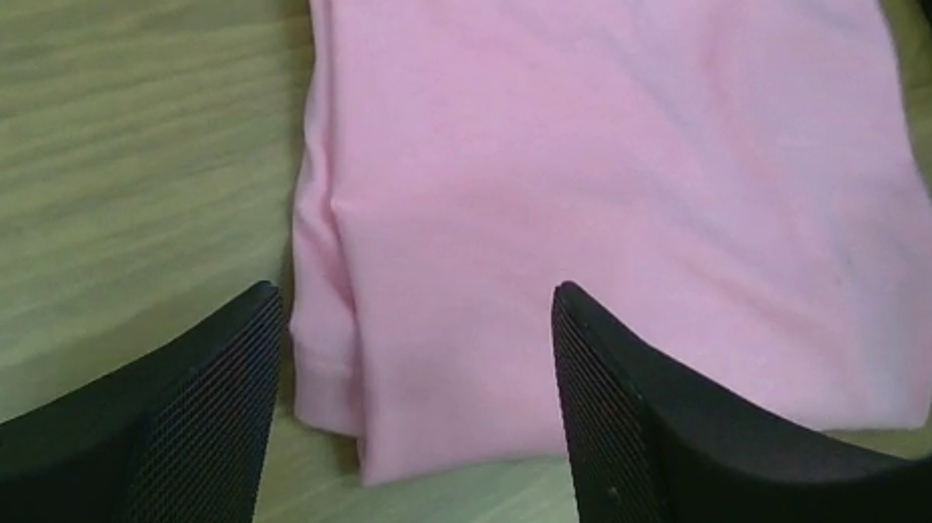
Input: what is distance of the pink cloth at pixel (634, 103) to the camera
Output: 27.4 centimeters
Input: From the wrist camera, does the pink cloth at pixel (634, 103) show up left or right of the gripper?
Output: right
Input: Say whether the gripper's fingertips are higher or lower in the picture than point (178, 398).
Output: higher
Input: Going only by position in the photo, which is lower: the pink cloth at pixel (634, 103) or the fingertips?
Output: the fingertips
